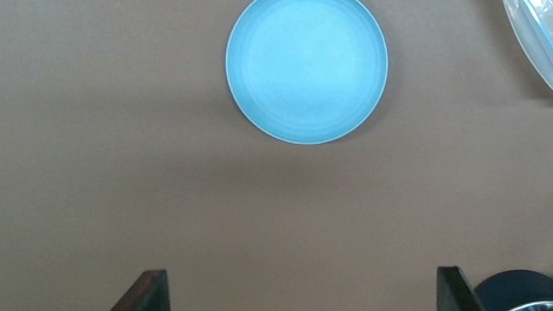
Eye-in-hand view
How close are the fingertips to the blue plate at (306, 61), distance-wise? 43 cm
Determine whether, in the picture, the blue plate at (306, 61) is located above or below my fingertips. above
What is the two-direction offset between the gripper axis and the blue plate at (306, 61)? left: 2 cm / up: 7 cm
